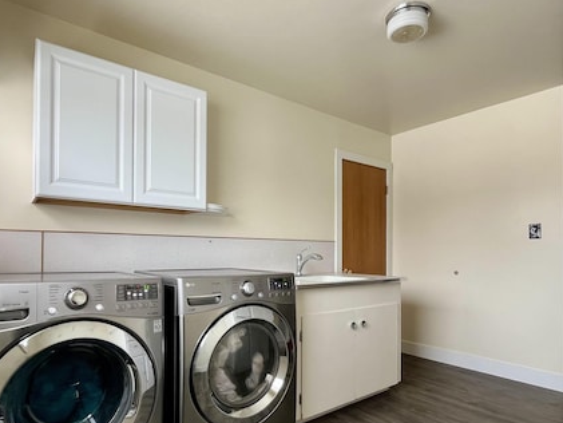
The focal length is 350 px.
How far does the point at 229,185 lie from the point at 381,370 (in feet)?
5.71

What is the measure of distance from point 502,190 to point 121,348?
3.32 meters

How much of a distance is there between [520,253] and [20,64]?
12.4 ft

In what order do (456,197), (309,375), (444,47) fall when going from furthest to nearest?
(456,197), (444,47), (309,375)

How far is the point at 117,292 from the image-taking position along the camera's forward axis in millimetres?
1307

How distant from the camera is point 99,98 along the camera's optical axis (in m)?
1.82

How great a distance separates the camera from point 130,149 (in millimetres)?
1894

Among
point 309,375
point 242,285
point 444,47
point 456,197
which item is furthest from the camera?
point 456,197

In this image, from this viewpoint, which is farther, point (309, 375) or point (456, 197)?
point (456, 197)

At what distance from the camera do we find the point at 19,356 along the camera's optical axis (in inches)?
42.5

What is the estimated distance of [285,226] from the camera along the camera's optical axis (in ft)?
9.77

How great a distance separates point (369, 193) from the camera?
12.4 ft

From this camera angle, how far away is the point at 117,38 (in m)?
2.22

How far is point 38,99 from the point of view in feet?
5.42

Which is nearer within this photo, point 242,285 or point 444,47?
point 242,285

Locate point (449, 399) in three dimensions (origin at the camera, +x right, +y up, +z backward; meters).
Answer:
(1.26, -1.42, -2.56)

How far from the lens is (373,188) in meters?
3.83

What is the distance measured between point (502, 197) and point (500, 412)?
1799 millimetres

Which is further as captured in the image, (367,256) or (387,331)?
(367,256)

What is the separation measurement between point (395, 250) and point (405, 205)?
51cm

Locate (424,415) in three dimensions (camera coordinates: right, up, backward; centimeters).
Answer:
(96, -139, -228)

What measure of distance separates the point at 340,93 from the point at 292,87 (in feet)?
1.34

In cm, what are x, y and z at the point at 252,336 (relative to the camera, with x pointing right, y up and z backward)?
(-15, -64, -171)
